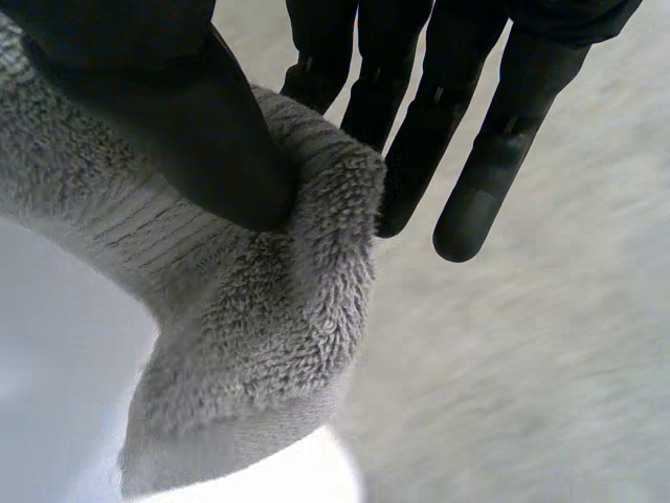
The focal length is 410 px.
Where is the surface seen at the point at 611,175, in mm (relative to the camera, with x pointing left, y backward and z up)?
(-372, -542, 96)

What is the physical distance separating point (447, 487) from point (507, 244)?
0.374 metres

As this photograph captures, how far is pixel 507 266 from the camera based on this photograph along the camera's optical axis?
1.874 feet

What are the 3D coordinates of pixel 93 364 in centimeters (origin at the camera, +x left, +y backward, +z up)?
(22.9, -39.4, -11.2)

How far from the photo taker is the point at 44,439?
0.327 metres

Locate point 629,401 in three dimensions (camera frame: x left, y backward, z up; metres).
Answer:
(-0.415, -0.568, -0.214)

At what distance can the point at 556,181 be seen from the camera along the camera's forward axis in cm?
55.1

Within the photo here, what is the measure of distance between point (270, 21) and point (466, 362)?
558mm

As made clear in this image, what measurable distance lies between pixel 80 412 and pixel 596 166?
0.652 metres

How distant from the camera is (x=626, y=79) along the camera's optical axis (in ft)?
1.730

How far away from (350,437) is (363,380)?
94mm

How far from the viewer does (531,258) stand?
1.857 feet

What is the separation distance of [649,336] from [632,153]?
249 millimetres

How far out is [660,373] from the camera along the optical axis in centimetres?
55.9

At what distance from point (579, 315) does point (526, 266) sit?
10.0 centimetres

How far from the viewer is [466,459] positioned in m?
0.606

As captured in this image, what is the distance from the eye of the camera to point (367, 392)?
2.020 ft

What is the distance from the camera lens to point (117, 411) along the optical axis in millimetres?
388
